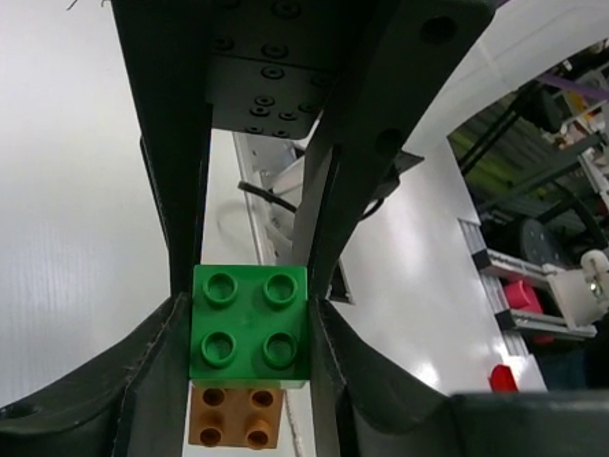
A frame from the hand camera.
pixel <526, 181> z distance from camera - 3232 millimeters
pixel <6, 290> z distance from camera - 321 millimeters
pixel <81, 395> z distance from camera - 79 millimeters
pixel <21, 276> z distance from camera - 333 millimeters
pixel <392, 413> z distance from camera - 71 millimeters
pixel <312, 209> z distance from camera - 164 millimeters
